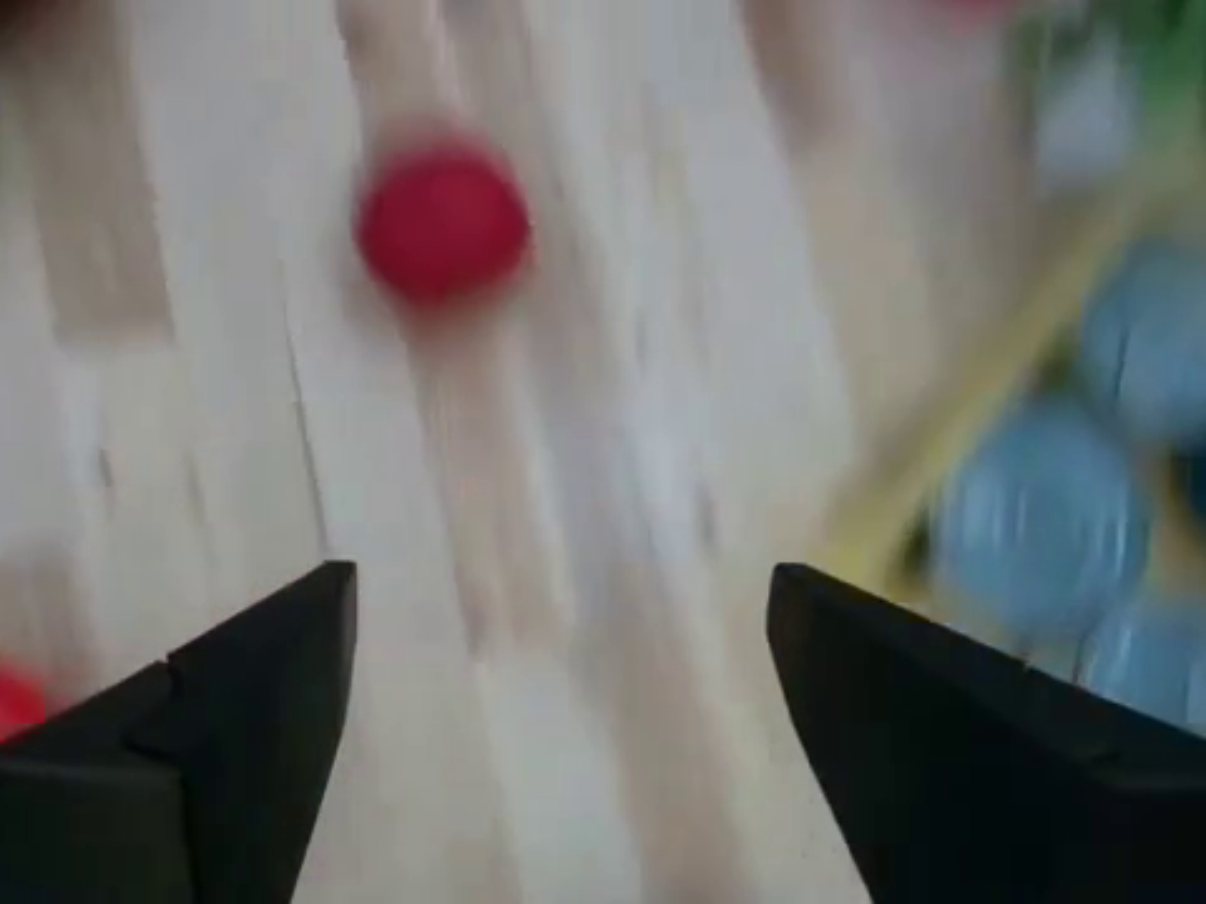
Not the length, the width: how wide is the small red ball in millimetres? A rough figure will do. Digits only.

61

From where this photo was taken, how far away is the small red ball in millimetres? A rough figure will do. Digits only.

289

